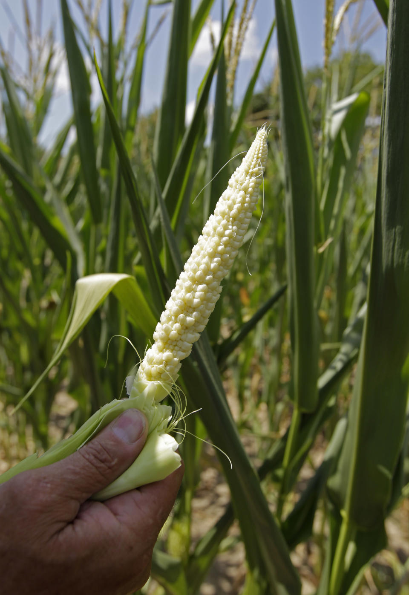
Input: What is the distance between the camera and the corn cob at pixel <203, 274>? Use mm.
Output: 287 millimetres.
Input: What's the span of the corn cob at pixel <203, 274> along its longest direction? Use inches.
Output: 6.3 inches.
